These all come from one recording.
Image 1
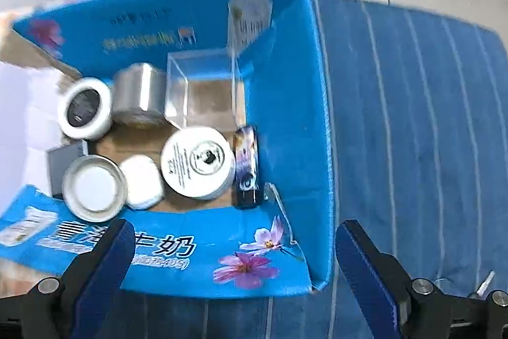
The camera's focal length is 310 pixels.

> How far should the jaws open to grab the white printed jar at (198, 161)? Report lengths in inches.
3.0
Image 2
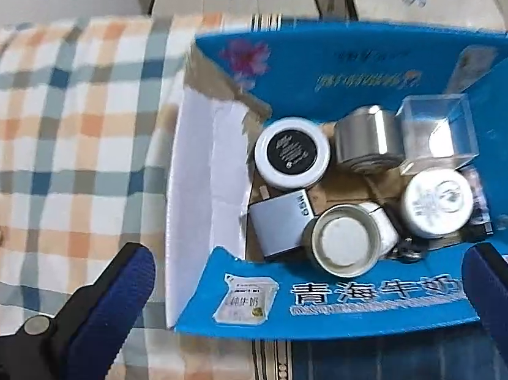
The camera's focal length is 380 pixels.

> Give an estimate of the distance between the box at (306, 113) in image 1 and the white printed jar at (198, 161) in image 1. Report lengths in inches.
4.8
